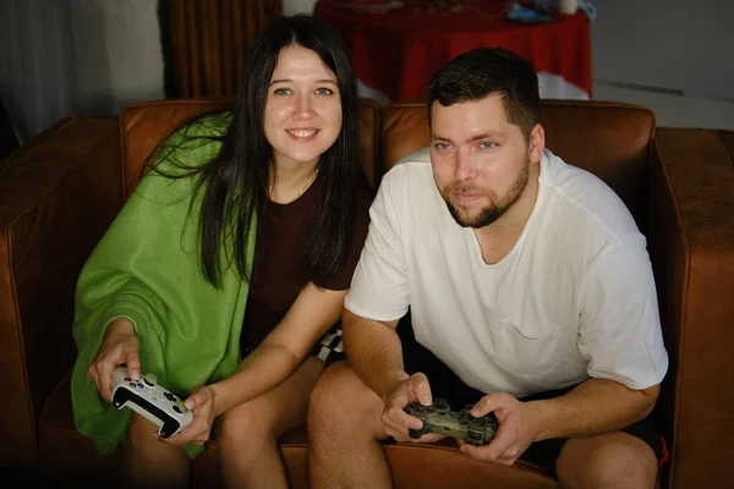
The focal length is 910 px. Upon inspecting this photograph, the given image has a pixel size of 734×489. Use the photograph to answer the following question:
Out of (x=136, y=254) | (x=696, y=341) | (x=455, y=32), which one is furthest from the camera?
(x=455, y=32)

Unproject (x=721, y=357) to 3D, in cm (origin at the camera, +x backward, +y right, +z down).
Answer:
(-141, 55, 18)

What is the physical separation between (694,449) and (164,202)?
102 centimetres

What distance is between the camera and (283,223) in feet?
5.55

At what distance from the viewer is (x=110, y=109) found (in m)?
3.09

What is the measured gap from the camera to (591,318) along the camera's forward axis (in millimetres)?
1384

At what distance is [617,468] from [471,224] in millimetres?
425

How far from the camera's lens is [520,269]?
146 cm

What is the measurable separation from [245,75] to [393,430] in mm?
673

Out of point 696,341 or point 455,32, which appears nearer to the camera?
point 696,341

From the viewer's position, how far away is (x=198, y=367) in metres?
1.64

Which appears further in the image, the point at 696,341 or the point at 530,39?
the point at 530,39

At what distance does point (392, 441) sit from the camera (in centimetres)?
154

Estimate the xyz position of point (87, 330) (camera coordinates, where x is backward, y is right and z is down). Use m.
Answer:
(-1.65, -0.51, 0.16)

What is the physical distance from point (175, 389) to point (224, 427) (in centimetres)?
15

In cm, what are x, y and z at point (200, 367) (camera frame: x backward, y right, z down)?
(-164, -30, 22)

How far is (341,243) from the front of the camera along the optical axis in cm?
163

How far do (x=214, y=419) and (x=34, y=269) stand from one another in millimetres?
424

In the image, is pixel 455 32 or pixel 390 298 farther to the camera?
pixel 455 32

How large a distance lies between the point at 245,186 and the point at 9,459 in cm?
67

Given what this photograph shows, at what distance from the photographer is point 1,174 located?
1742 millimetres

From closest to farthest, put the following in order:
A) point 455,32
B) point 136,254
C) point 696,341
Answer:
point 696,341, point 136,254, point 455,32

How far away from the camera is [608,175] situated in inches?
68.6
